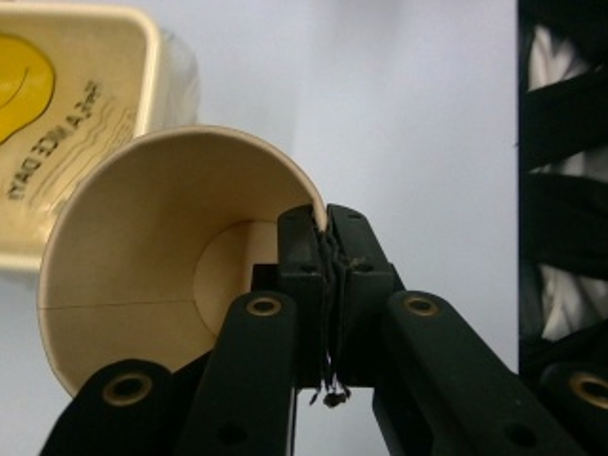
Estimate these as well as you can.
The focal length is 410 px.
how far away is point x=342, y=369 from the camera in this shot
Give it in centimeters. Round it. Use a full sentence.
From the viewpoint of this photo, point x=342, y=369 is 8 centimeters away.
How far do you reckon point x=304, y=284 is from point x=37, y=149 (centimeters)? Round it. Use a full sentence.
As the crow flies, point x=304, y=284 to point x=37, y=149 is 34 centimeters.
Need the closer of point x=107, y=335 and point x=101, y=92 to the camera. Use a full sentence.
Of the two, point x=107, y=335 and point x=101, y=92, the one nearest the camera is point x=107, y=335.
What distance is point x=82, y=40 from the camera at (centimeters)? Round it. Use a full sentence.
In this image, the depth of point x=82, y=40 is roughly 26 centimeters.
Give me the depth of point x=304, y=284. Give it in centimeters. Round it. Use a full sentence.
By my estimate, point x=304, y=284 is 8 centimeters from the camera.
